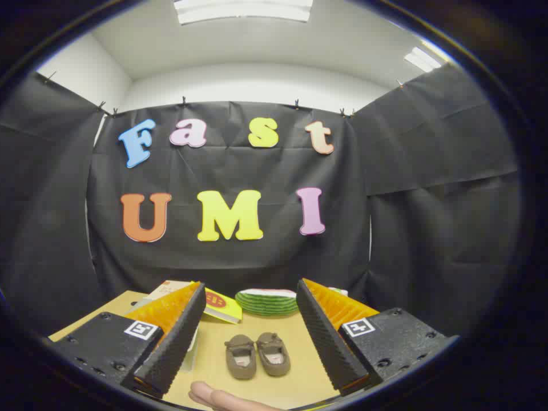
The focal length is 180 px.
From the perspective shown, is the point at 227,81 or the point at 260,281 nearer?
the point at 260,281

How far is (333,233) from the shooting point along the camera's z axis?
1023mm

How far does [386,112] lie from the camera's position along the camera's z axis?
828mm

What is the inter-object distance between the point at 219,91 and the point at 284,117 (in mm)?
592

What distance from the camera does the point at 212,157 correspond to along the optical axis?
98.3 cm

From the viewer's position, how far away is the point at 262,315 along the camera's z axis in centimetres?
61.9

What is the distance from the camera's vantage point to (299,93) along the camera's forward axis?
4.021ft

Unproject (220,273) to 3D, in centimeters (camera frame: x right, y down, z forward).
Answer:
(-27.5, 41.5, 87.8)

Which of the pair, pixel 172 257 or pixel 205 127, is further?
pixel 205 127

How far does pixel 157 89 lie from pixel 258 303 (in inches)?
76.00

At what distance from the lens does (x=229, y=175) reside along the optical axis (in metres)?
0.989

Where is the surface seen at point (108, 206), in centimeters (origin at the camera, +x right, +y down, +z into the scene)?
(-96.0, 0.5, 74.6)

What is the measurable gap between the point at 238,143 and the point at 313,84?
3.472 ft

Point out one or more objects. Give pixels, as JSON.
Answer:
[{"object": "wooden table", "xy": [289, 382]}, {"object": "storage box", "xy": [190, 349]}]

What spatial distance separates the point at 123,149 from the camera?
33.61 inches

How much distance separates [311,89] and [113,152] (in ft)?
5.379

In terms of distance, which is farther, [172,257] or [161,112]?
[161,112]

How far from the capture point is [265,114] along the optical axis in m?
1.098
